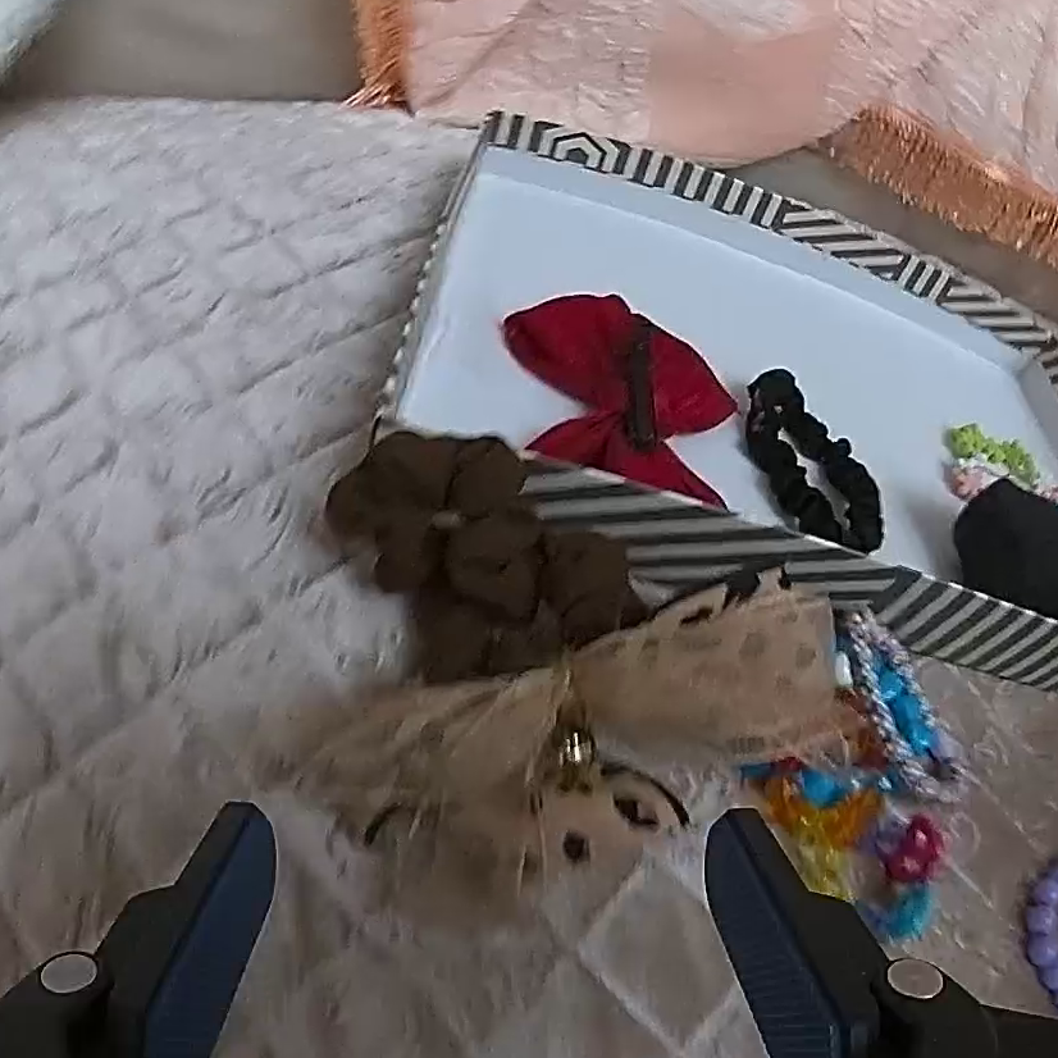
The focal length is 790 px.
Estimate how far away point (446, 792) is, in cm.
15.4
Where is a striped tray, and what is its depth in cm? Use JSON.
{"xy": [678, 542], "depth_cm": 20.2}
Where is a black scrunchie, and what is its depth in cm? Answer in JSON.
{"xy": [778, 415], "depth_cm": 25.5}
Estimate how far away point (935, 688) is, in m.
0.226
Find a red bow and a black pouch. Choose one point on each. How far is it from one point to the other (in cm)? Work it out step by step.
Red bow: pixel (642, 386), depth ≈ 23.1 cm
Black pouch: pixel (1026, 548), depth ≈ 22.2 cm
Gap in the image plane ≈ 14.3 cm
Depth gap = 23.1 - 22.2 = 0.9 cm
Total distance = √(gap in the image plane² + depth gap²) = √(14.3² + 0.9²) = 14.3 cm
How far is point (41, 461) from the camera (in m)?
0.202
